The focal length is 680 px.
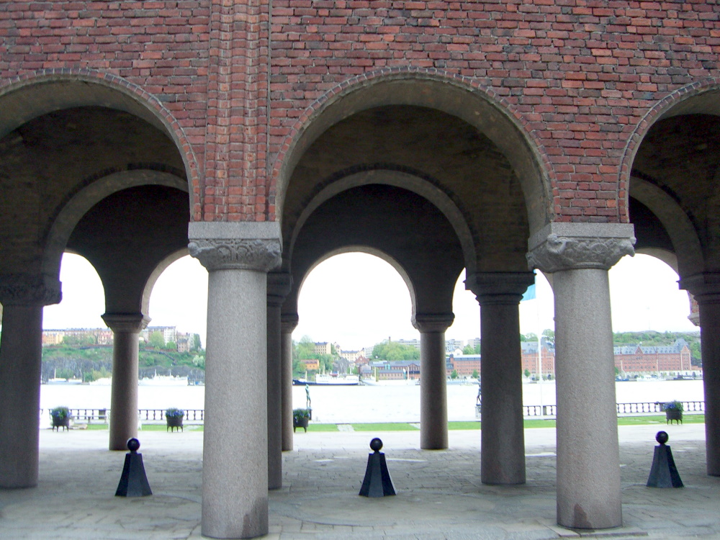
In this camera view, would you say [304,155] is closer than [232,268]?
No

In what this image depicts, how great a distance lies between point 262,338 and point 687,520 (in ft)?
18.3

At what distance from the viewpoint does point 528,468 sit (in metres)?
13.3

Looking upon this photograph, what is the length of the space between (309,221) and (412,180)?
15.9ft

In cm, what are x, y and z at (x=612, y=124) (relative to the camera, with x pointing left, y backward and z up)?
(-297, -806, 172)

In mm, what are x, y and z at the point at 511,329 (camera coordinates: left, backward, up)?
(-2536, -11461, -994)

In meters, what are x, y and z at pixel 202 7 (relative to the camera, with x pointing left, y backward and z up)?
(1.87, -8.14, 3.12)

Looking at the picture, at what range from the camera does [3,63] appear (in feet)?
25.9

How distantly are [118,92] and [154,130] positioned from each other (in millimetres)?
3448

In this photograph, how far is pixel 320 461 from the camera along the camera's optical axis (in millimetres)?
14656

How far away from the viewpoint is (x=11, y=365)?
1080 cm

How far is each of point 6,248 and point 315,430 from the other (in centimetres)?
1536

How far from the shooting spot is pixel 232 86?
7.87 m

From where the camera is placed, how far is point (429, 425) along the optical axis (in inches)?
660

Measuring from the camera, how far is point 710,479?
38.2 feet

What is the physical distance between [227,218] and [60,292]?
554 cm

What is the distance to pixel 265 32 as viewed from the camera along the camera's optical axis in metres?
8.05

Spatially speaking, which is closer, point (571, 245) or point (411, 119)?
point (571, 245)

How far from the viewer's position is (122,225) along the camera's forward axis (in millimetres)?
16234

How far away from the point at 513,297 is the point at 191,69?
6416 millimetres

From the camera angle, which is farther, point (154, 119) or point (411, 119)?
point (411, 119)
